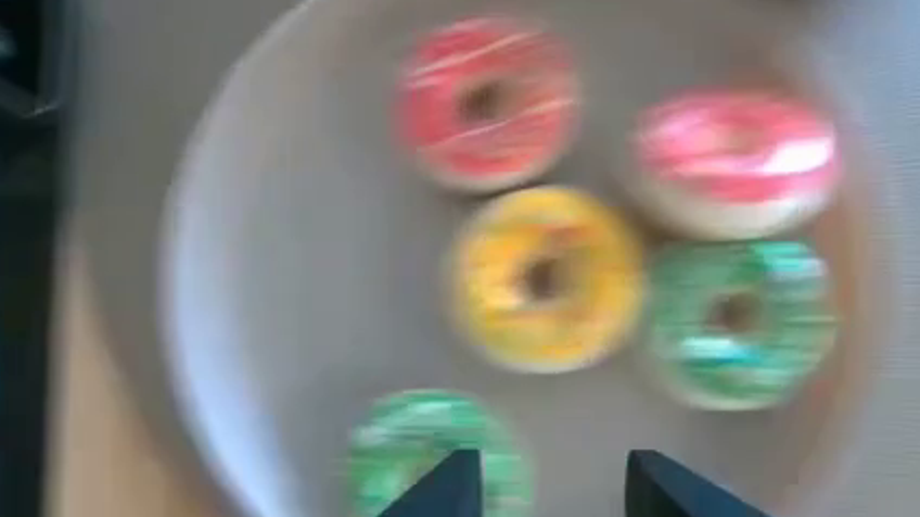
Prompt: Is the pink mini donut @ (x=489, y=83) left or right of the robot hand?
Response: The answer is left.

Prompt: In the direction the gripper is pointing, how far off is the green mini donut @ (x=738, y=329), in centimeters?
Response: Looks like 8.6 cm.

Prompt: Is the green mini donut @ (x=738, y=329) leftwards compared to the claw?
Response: no

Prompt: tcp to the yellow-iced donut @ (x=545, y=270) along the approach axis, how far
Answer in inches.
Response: 3.7 in from the fingertips.

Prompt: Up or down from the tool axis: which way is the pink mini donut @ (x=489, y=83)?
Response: It's up in the gripper's frame.

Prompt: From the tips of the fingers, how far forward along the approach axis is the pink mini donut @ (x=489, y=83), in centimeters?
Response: Still 11.4 cm.

